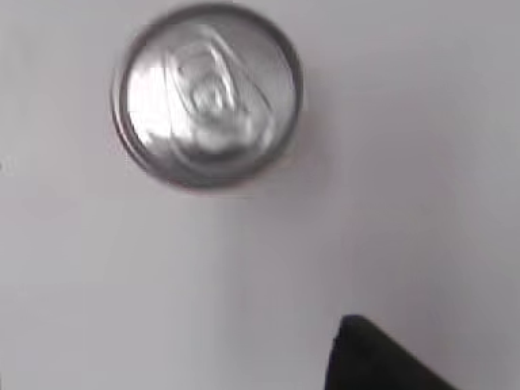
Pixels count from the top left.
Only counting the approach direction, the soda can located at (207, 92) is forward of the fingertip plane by 3.4 in.
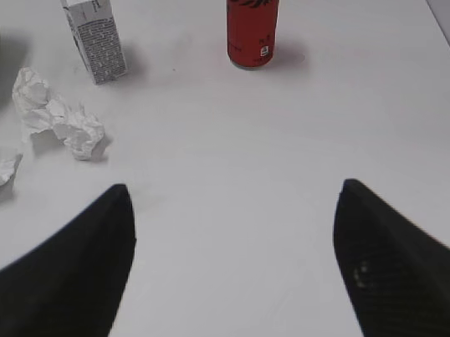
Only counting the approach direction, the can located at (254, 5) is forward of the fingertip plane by 12.8 in.
